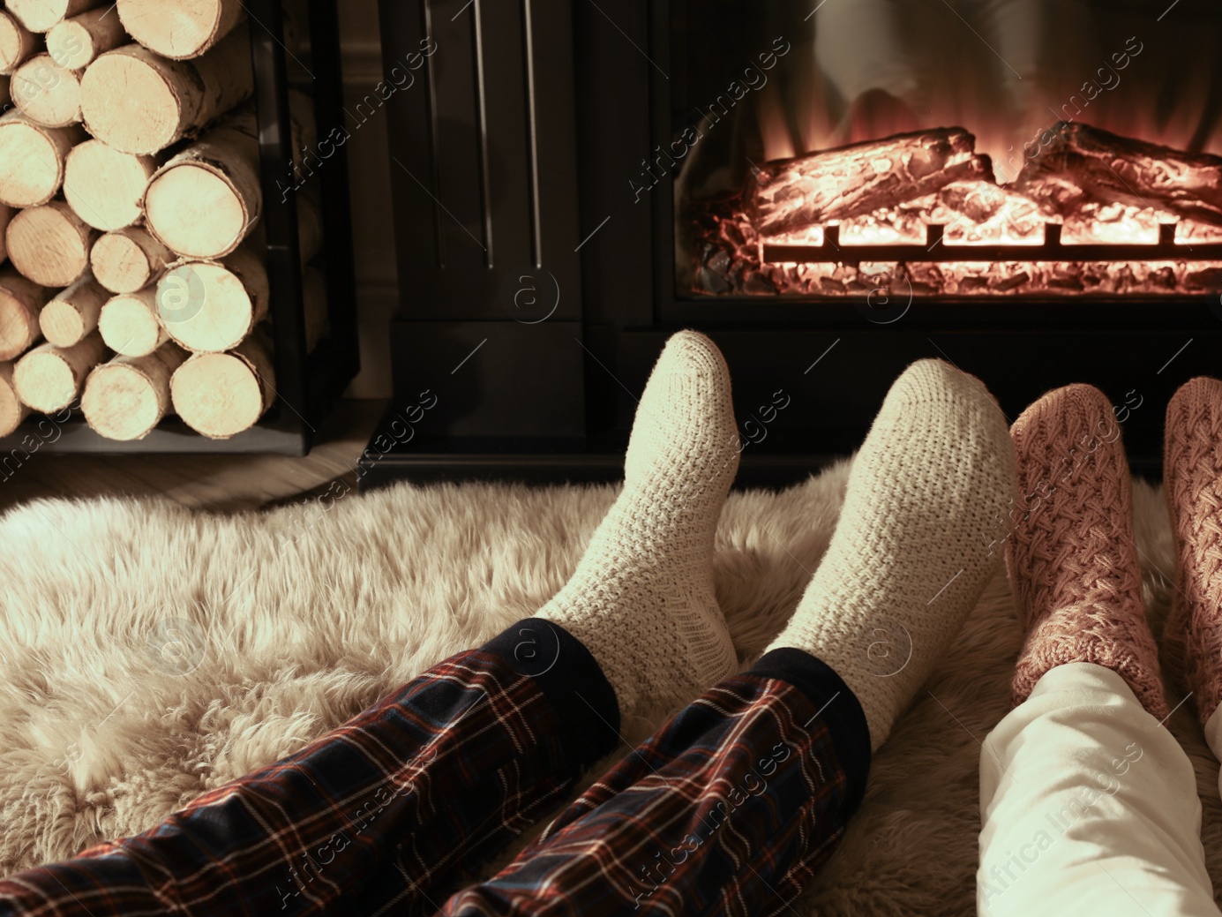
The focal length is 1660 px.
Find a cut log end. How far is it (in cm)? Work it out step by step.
Position in the image: (199, 211)
Endpoints: (146, 197), (253, 223)
Span in pixels = √((253 - 146)² + (223 - 197)²) = 110 px
Actual span ≈ 8.9 cm
Distance = focal length · actual span / span in pixels = 1660 · 8.9 / 110 = 134.3 cm
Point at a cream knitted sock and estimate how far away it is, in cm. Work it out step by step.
Position in the image: (908, 538)
Endpoints: (874, 747), (964, 374)
Span in pixels = √((964 - 874)² + (747 - 374)²) = 384 px
Actual span ≈ 25.2 cm
Distance = focal length · actual span / span in pixels = 1660 · 25.2 / 384 = 108.9 cm
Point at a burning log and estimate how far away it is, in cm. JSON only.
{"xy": [1131, 176], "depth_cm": 146.5}
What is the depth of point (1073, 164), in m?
1.464
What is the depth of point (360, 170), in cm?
166.0
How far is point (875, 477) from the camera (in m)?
1.110
